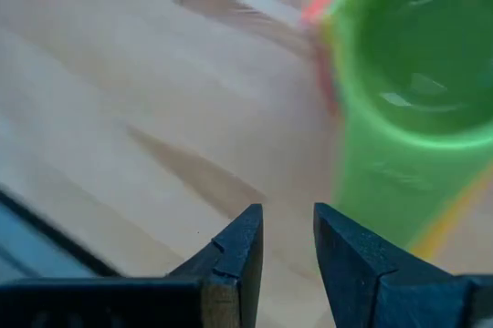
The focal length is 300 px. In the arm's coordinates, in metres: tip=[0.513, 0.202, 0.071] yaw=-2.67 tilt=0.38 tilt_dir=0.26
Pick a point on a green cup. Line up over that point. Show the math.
Green cup: at (431, 74)
Going straight down, the gripper lands at: (325, 165)
Error right in the picture ≈ 0.048 m
Error up in the picture ≈ 0.052 m
Picture right, in the arm's axes = (cos(yaw), sin(yaw)) = (cos(-2.67), sin(-2.67)) = (-0.891, -0.454)
Picture up, in the arm's axes = (-sin(yaw), cos(yaw)) = (0.454, -0.891)
Move = error right × picture right + error up × picture up = 0.048 × (-0.891, -0.454) + 0.052 × (0.454, -0.891) = (-0.019, -0.068) m
Target = tip + move = (0.513, 0.202) + (-0.019, -0.068) = (0.494, 0.134) m
Length of the move = √((-0.019)² + (-0.068)²) = 0.071 m
Lined up to begin with (within 0.02 m)? 0.071 ≥ 0.02, so no
